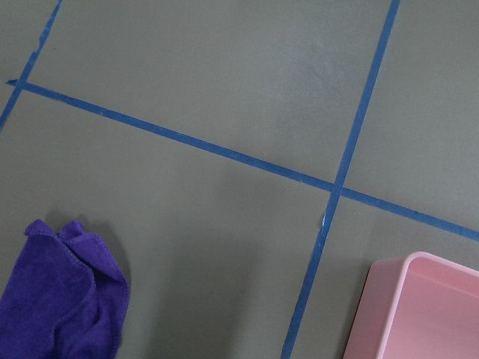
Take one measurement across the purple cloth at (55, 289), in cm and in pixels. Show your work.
True size ~ 12.9 cm
Endpoints: (5, 289), (128, 289)
Size in the image = 128 - 5 = 123 px
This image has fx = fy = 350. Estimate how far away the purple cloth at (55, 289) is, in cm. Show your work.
Distance = focal length * true size / size in the image = 350 * 12.9 / 123 = 36.7 cm
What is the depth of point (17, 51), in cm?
43.2
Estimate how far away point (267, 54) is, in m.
0.42
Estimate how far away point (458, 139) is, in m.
0.39
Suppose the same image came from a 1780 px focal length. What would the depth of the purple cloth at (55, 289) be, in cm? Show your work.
Distance = focal length * true size / size in the image = 1780 * 12.9 / 123 = 186.7 cm
